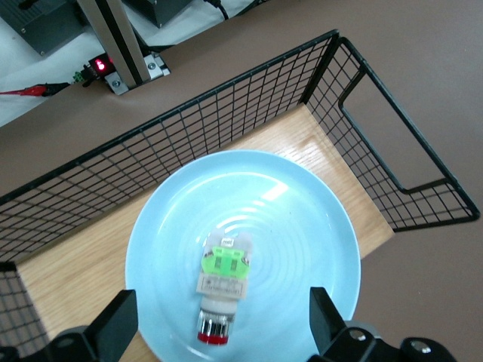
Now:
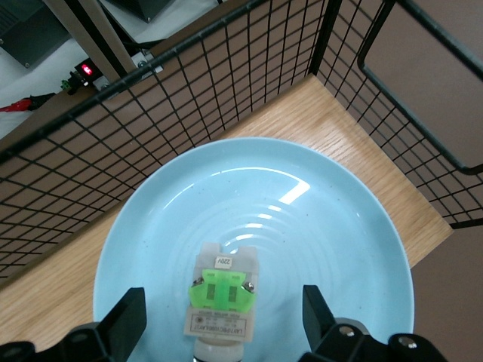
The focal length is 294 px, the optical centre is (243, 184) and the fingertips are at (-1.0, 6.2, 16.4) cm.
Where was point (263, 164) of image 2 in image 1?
[259, 171]
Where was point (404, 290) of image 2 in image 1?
[355, 275]
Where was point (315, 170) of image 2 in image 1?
[299, 179]
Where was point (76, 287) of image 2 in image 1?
[106, 254]
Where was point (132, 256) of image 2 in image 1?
[154, 233]
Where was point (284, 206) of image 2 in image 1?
[273, 204]
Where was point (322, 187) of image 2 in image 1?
[303, 193]
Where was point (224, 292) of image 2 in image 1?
[227, 263]
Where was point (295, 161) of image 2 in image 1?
[284, 171]
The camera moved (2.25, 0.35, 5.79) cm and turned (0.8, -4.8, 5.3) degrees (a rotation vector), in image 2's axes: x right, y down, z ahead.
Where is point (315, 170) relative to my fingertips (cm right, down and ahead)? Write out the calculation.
In image 1: (299, 179)
Lens distortion: small
With the camera's turn undone = (299, 179) rotated by (-0.8, 4.8, -5.3) degrees = (324, 177)
Parallax in x = 324 − 315 = 9 px, too small to triangulate
Estimated depth ≈ 19.6 cm
Right of the camera = (x − centre x) × depth ÷ focal length = (315 − 243) × 19.6 ÷ 294 = 4.8 cm
Down from the camera = (y − centre y) × depth ÷ focal length = (170 − 184) × 19.6 ÷ 294 = -0.9 cm
Offset = (right, down, depth) − fingertips = (4.8, -0.9, 19.6) − (-1.0, 6.2, 16.4) = (5.8, -7.1, 3.2) cm
If I closed now, would that point be between the fingertips? no
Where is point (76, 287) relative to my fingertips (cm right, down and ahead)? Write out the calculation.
In image 1: (106, 254)
Lens distortion: small
With the camera's turn undone = (106, 254) rotated by (-0.8, 4.8, -5.3) degrees = (141, 267)
Parallax in x = 141 − 76 = 65 px
Pixels from centre = 141 − 243 = -102 px
Depth = (focal length × move right − pixels from centre × move ahead) ÷ parallax = (294 × 2.25 − (-102) × 5.79) ÷ 65 = (661.5 − (-590.58)) ÷ 65 = 1252.08 ÷ 65 = 19.3 cm
Right of the camera ≈ -11.2 cm
Down from the camera ≈ 6.9 cm
Offset = (right, down, depth) − fingertips = (-11.2, 6.9, 19.3) − (-1.0, 6.2, 16.4) = (-10.2, 0.7, 2.9) cm
If I closed now, would that point be between the fingertips? no
